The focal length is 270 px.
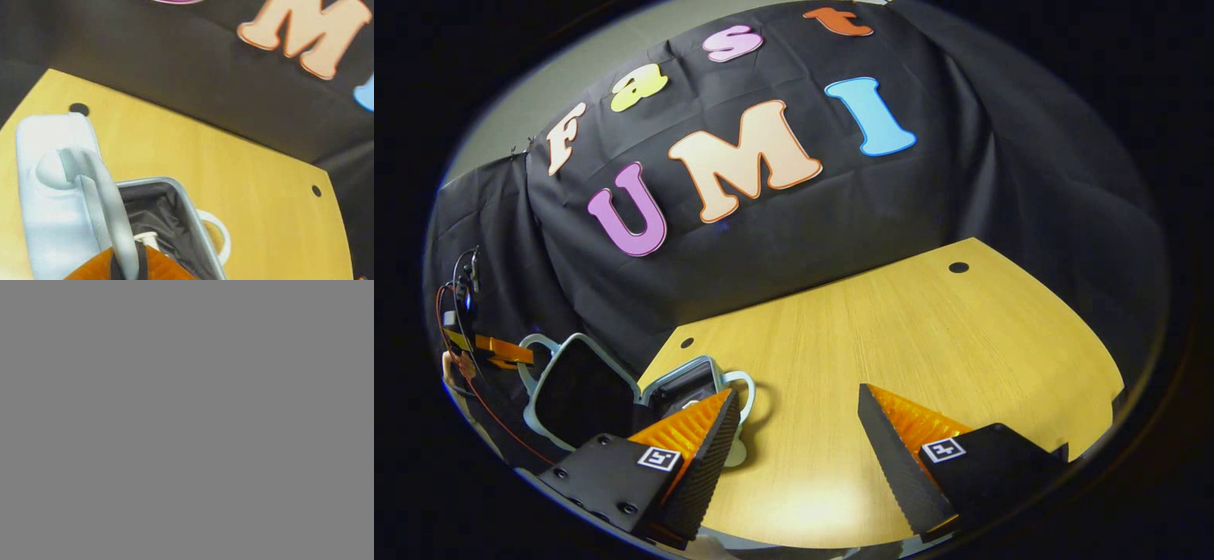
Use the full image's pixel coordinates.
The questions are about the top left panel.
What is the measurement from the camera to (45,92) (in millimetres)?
620

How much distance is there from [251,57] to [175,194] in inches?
16.58

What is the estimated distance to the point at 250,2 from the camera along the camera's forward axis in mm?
512

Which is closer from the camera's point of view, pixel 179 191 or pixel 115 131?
pixel 179 191

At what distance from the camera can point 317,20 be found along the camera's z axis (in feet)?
1.725

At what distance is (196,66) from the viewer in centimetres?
67.1

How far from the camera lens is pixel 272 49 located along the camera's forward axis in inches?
23.83

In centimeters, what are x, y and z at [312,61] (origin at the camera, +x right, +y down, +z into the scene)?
(33.9, -22.8, 62.0)

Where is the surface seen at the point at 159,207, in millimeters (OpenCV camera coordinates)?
(-51, 153, 510)

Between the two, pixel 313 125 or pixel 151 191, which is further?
pixel 313 125

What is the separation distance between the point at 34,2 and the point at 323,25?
720 mm

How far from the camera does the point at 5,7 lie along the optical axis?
0.493 metres

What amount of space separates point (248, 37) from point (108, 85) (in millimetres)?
410

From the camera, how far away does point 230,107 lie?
769 mm

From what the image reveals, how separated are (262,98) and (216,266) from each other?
52.4 cm

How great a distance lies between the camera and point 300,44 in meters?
0.584

